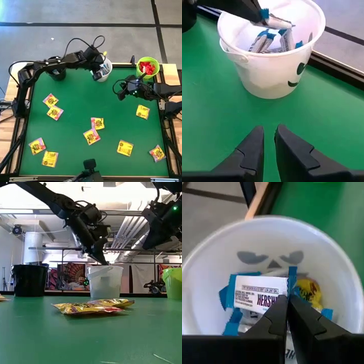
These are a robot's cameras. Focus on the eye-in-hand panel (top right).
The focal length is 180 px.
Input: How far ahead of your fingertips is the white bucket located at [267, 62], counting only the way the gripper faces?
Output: To be level with the white bucket located at [267, 62], the gripper must still advance 5.1 in.
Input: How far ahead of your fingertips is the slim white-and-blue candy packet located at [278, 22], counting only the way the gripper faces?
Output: To be level with the slim white-and-blue candy packet located at [278, 22], the gripper must still advance 6.5 in.
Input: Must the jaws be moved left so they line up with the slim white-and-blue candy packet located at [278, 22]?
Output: nope
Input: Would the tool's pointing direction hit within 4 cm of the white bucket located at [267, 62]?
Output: yep
